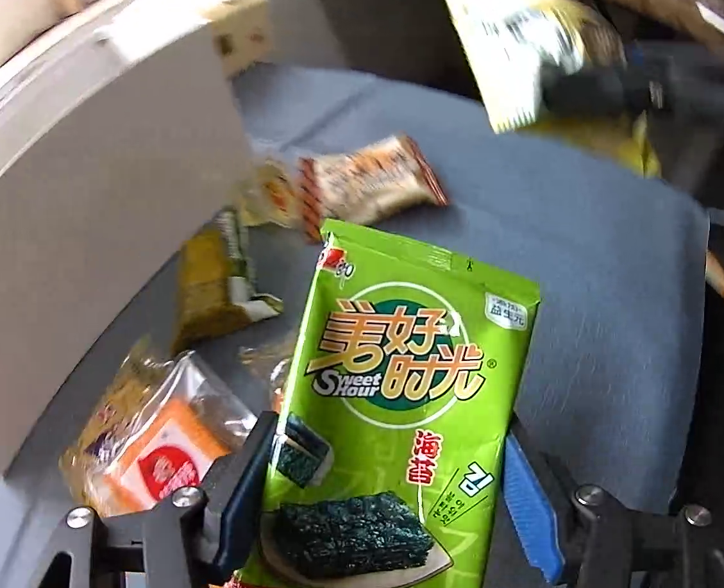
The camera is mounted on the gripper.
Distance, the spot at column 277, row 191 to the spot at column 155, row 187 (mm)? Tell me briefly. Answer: Estimated: 70mm.
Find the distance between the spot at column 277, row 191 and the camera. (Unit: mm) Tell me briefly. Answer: 214mm or so.
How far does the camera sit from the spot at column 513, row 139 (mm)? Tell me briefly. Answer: Maybe 261mm.
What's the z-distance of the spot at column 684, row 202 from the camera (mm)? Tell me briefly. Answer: Close to 223mm.
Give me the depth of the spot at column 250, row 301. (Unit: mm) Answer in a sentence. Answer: I'd estimate 189mm.
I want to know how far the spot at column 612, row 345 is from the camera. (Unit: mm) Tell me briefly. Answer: Approximately 173mm.
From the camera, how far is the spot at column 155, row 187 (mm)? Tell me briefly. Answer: Around 192mm.
